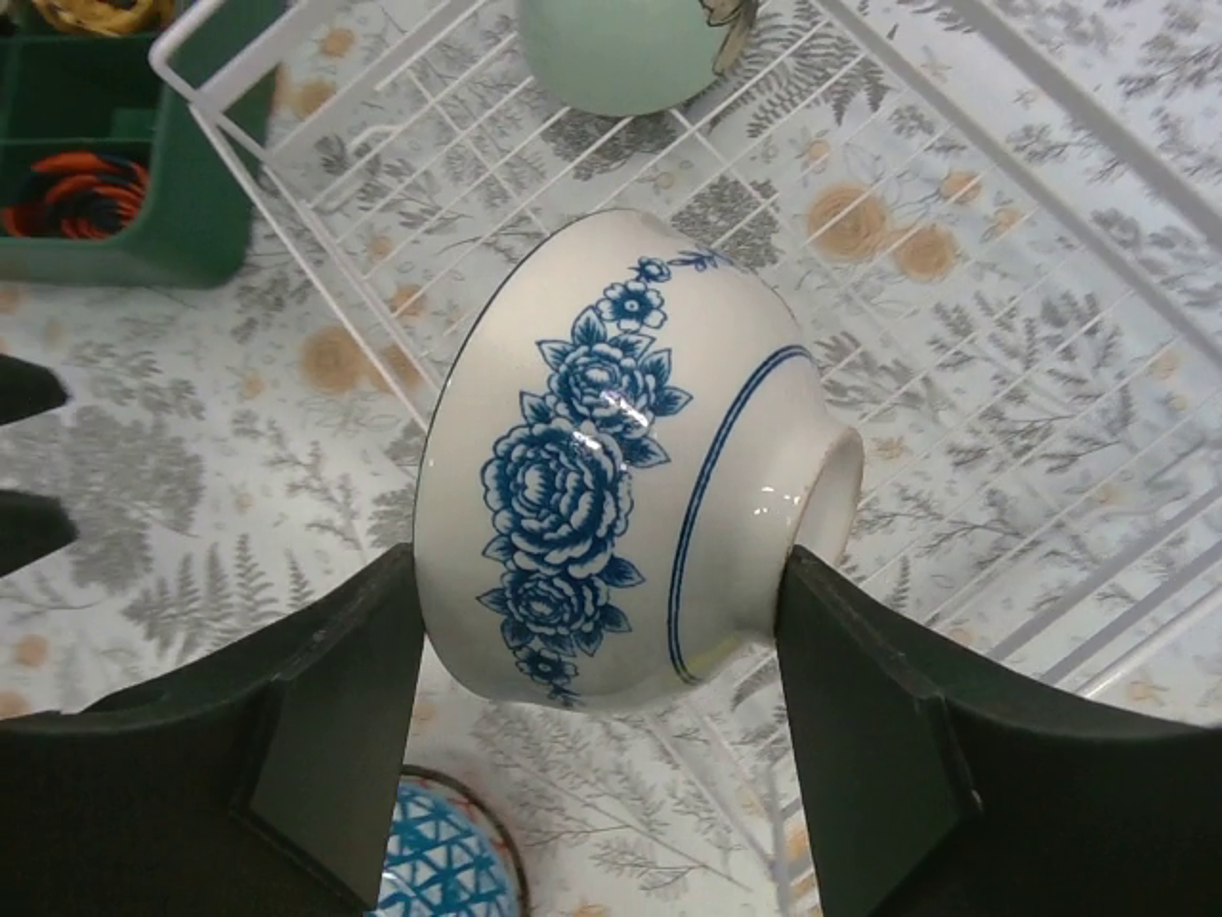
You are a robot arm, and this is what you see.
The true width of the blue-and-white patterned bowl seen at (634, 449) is 7 cm.
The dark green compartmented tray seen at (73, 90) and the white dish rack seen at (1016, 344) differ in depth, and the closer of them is the white dish rack.
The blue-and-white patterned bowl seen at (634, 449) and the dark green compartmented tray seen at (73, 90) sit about 49 cm from each other.
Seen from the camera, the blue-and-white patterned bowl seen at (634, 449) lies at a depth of 12 cm.
